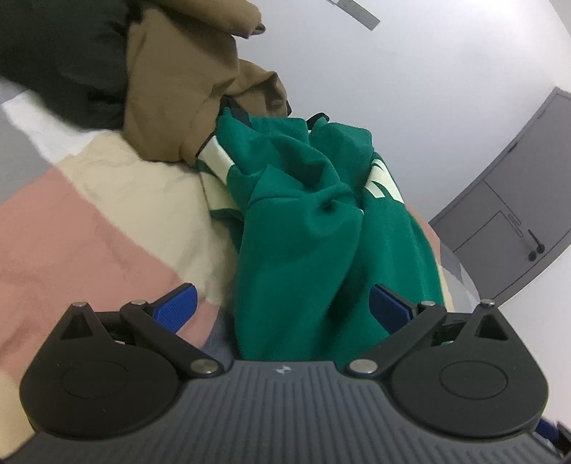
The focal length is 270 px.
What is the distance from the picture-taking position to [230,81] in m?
0.388

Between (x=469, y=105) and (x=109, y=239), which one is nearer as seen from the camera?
(x=109, y=239)

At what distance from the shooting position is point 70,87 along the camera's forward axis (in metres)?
0.200

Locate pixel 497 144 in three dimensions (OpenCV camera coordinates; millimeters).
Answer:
(1558, -628, 1445)

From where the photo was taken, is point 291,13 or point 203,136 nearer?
point 203,136

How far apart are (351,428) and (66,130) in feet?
1.241

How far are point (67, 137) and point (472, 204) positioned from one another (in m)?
2.115

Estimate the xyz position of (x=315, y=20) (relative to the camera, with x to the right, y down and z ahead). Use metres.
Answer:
(0.180, -1.214, 1.189)

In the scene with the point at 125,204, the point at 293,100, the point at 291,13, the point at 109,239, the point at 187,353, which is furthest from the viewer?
the point at 293,100

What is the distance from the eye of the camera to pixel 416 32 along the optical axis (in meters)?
1.130

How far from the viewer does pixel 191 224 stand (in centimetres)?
28.8

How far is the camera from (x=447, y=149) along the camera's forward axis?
5.118ft

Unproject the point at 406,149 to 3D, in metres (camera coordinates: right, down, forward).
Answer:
(0.810, -0.547, 1.623)

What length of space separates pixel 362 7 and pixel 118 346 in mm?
1746

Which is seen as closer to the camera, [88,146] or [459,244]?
[88,146]

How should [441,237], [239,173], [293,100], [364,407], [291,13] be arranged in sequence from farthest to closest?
[441,237]
[293,100]
[291,13]
[239,173]
[364,407]

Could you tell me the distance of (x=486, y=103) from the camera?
1290 millimetres

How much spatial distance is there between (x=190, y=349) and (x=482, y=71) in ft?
6.617

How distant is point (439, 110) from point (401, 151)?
399 millimetres

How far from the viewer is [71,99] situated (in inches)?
8.29

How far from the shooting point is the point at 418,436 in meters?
0.035

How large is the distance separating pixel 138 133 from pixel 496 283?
5.467 ft

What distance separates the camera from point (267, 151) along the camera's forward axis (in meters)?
0.299
